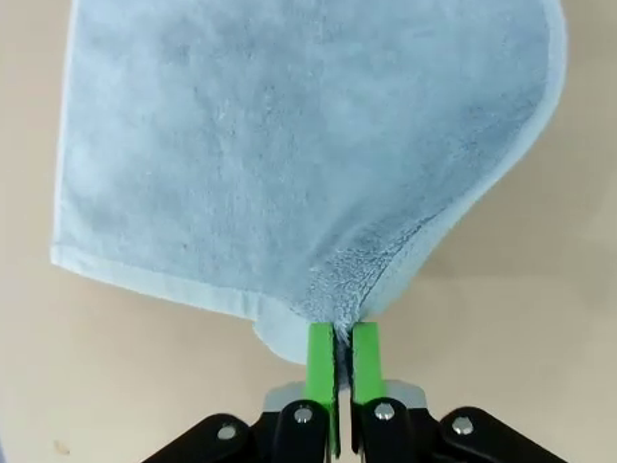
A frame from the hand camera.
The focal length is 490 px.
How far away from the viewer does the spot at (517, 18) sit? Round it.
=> Depth: 0.23 meters.
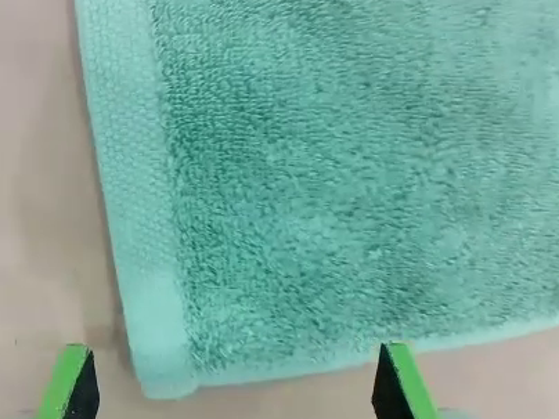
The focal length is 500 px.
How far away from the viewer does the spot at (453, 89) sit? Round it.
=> Depth: 0.14 meters.
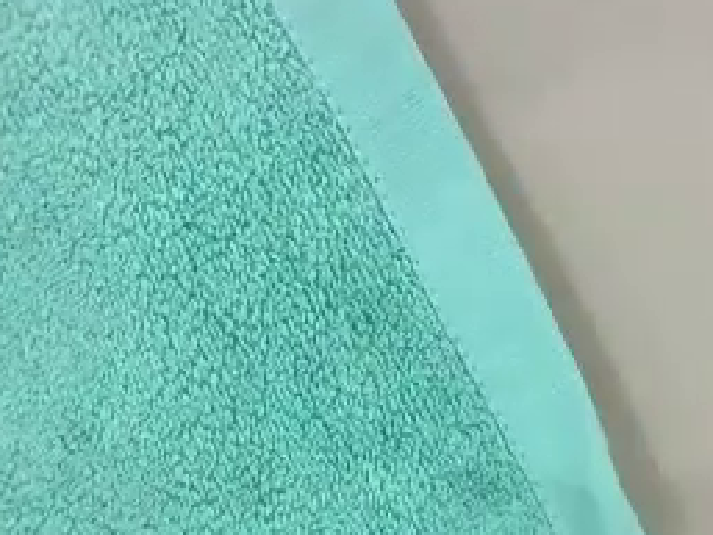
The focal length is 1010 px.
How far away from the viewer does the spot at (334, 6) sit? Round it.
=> Depth: 0.19 meters.
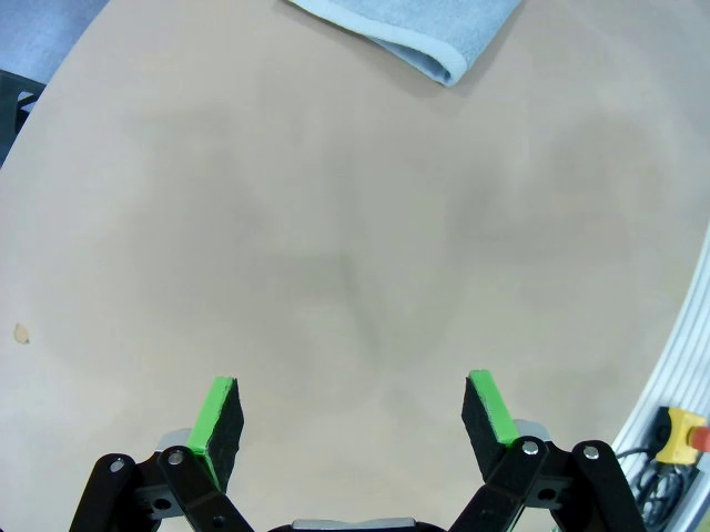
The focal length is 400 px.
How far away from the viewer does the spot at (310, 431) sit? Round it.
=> Depth: 0.27 meters.
